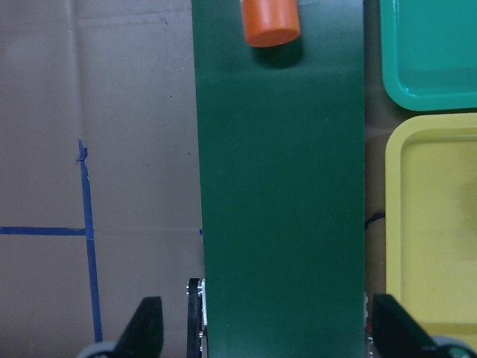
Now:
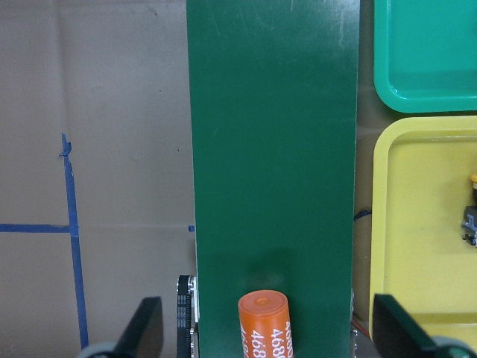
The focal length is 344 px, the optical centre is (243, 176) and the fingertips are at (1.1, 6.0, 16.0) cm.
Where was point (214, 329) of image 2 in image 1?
[222, 333]
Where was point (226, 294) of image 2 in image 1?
[234, 297]
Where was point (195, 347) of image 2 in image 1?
[204, 351]
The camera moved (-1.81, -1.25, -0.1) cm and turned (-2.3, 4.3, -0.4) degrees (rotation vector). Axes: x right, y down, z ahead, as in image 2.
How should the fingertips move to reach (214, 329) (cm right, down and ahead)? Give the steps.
Match in image 1: (222, 333)
Lens distortion: small
Corrected for the turn = (222, 333) rotated by (2.3, -4.3, 0.4) degrees = (195, 317)
Shift in x = 195 - 214 = -19 px
Pixels from centre = 195 - 243 = -48 px
Depth = (focal length × move right - pixels from centre × move ahead) / shift = (344 × (-1.81) - (-48) × (-0.1)) / (-19) = (-622.64 - 4.8) / (-19) = -627.44 / (-19) = 33.0 cm
Right of the camera = (x - centre x) × depth / focal length = (214 - 243) × 33.0 / 344 = -2.8 cm
Down from the camera = (y - centre y) × depth / focal length = (329 - 176) × 33.0 / 344 = 14.7 cm
From the fingertips = (right, down, depth) - fingertips = (-2.8, 14.7, 33.0) - (1.1, 6.0, 16.0) = (-3.9, 8.7, 17.0) cm
Between the fingers? no
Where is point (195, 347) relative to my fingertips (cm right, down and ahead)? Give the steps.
Match in image 1: (204, 351)
Lens distortion: small
Corrected for the turn = (204, 351) rotated by (2.3, -4.3, 0.4) degrees = (177, 335)
Shift in x = 177 - 195 = -18 px
Pixels from centre = 177 - 243 = -66 px
Depth = (focal length × move right - pixels from centre × move ahead) / shift = (344 × (-1.81) - (-66) × (-0.1)) / (-18) = (-622.64 - 6.6) / (-18) = -629.24 / (-18) = 35.0 cm
Right of the camera = (x - centre x) × depth / focal length = (195 - 243) × 35.0 / 344 = -4.9 cm
Down from the camera = (y - centre y) × depth / focal length = (347 - 176) × 35.0 / 344 = 17.4 cm
From the fingertips = (right, down, depth) - fingertips = (-4.9, 17.4, 35.0) - (1.1, 6.0, 16.0) = (-6.0, 11.4, 19.0) cm
Between the fingers? no
